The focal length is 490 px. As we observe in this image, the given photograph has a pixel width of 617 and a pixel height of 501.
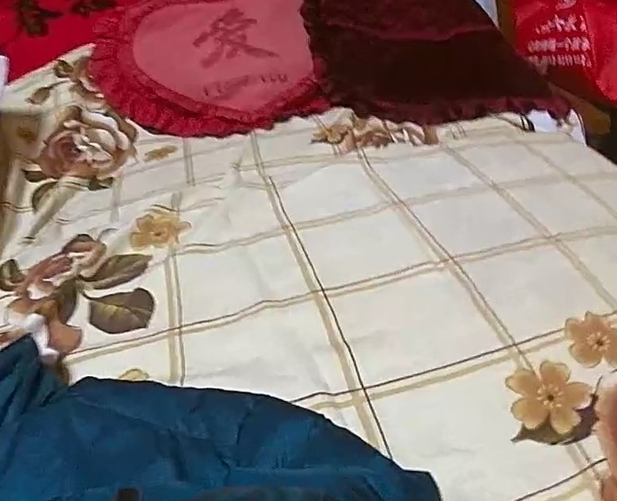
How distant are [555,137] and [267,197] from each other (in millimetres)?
399

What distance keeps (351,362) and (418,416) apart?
57 mm

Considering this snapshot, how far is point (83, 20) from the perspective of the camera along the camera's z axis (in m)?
0.782

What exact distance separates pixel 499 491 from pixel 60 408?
245 millimetres

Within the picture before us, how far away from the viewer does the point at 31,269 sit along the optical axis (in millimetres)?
449

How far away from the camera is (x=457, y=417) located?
0.824 ft

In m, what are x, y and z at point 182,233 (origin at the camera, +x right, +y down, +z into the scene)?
(-0.118, -0.017, 0.447)

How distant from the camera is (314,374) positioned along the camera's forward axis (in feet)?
0.946

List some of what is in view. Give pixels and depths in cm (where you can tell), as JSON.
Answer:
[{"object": "red heart cushion", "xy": [220, 55], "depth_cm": 77.0}, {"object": "red bag", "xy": [584, 39]}, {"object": "dark red cushion", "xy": [402, 39], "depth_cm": 82.7}]

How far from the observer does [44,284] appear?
16.53 inches

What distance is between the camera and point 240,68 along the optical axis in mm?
770

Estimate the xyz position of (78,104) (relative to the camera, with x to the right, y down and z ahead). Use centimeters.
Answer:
(-37.3, -27.5, 75.4)

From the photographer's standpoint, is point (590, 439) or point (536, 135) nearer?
point (590, 439)

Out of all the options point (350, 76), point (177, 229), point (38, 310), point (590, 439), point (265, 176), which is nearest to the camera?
point (590, 439)

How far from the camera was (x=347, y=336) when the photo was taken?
313 millimetres

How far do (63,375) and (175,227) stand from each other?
0.194 meters

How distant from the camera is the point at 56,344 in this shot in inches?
13.31

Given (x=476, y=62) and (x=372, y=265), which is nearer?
(x=372, y=265)
